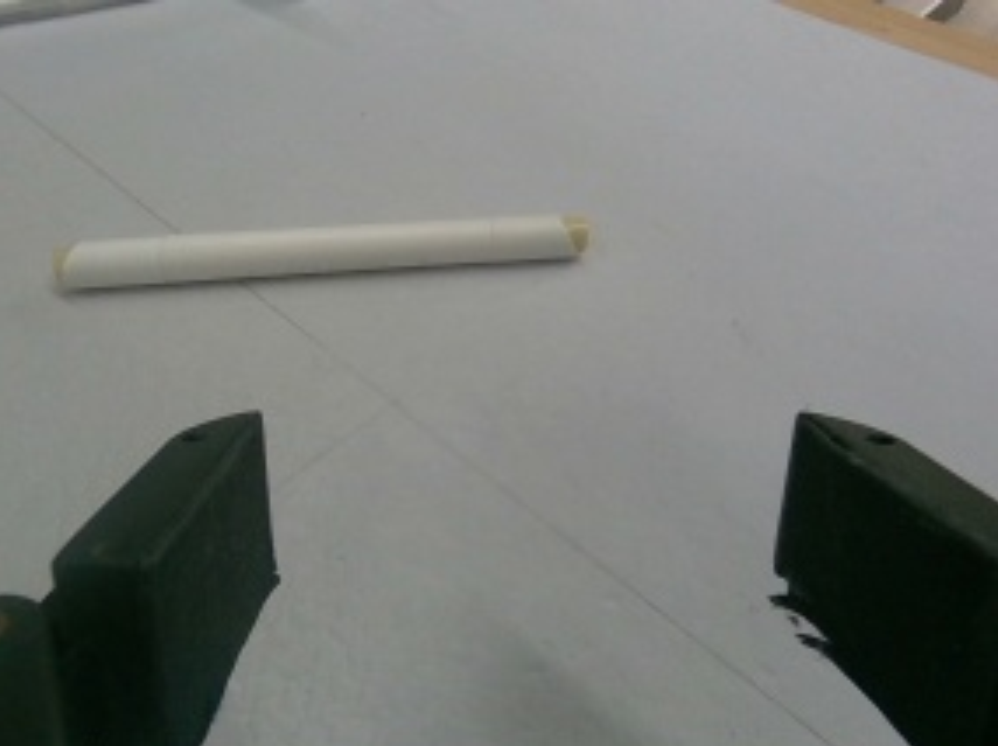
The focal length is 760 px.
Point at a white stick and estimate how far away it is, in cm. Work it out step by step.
Pixel: (106, 264)
Edges: (57, 266), (585, 233)
Span in the image = sqrt((585 - 57)^2 + (266 - 233)^2) = 529 px
Physical span: about 14.6 cm
Distance from the camera = focal length * physical span / span in the image = 760 * 14.6 / 529 = 21.0 cm
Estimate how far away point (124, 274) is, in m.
0.206
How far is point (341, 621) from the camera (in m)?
0.151
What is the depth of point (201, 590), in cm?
7.7
